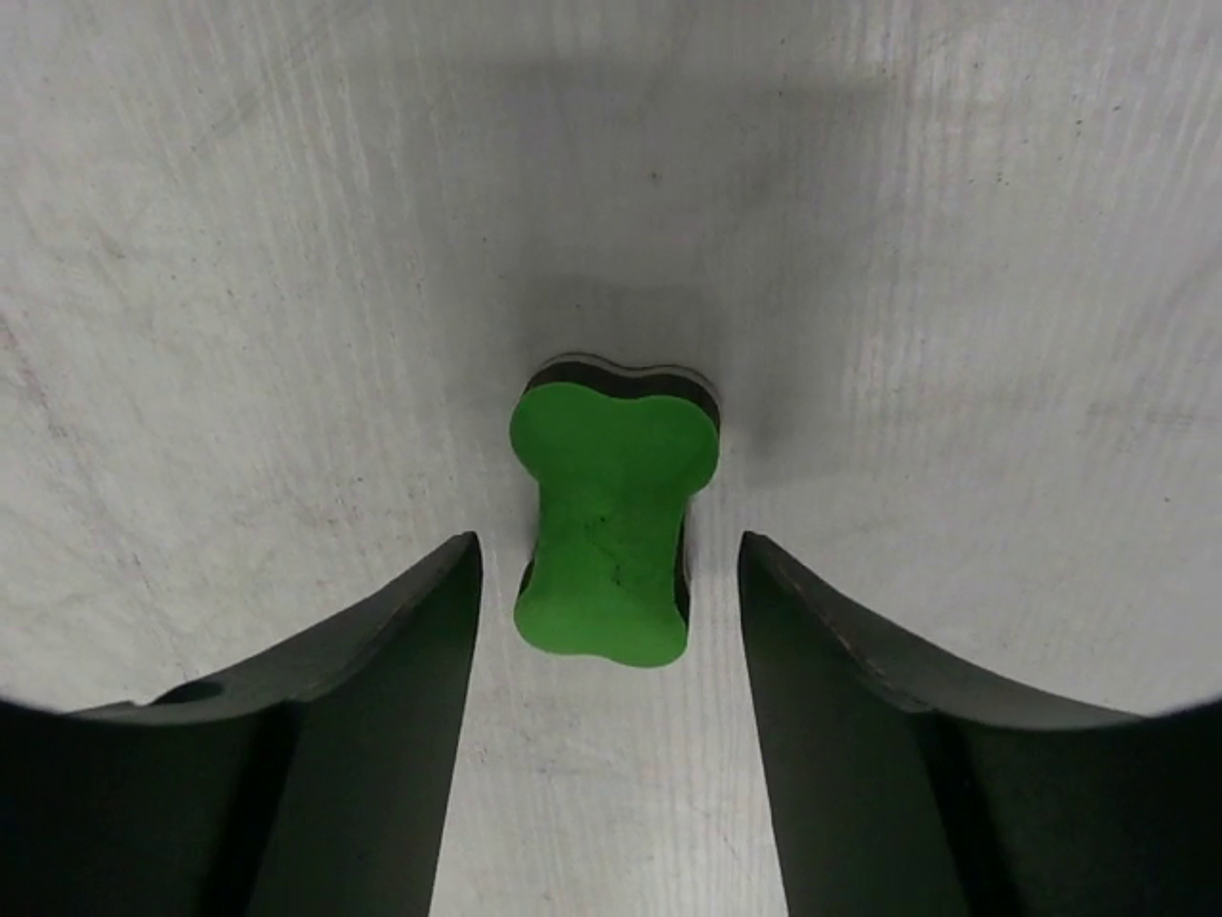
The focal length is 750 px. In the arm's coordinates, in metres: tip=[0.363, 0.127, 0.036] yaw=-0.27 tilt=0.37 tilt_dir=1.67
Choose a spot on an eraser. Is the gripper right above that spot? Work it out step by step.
Eraser: at (610, 553)
Where the gripper would land: (609, 544)
Gap right in the image ~ 0.000 m
Gap up in the image ~ -0.003 m
Image right, in the arm's axes = (cos(yaw), sin(yaw)) = (cos(-0.27), sin(-0.27)) = (0.964, -0.267)
Image up, in the arm's axes = (-sin(yaw), cos(yaw)) = (0.267, 0.964)
Move = gap right * image right + gap up * image up = 0.000 * (0.964, -0.267) + (-0.003) * (0.267, 0.964) = (-0.001, -0.003) m
New position = tip + move = (0.363, 0.127) + (-0.001, -0.003) = (0.362, 0.124) m
Length of the move = sqrt((-0.001)**2 + (-0.003)**2) = 0.003 m
Lined up (within 0.02 m)? 0.003 < 0.02, so yes
